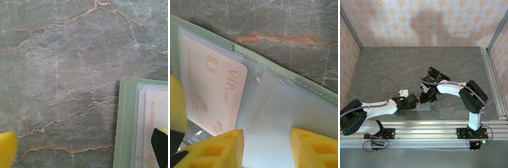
Projected onto the approach axis, the distance from the fingertips to the gold chip at (211,64) comes to 24 millimeters.
For pointing at the gold chip at (211,64), the required shift in the wrist image is up.
The distance from the fingertips to the wallet at (258,58) is 51 millimeters.
For alignment with the gold chip at (211,64), the direction of travel is left.
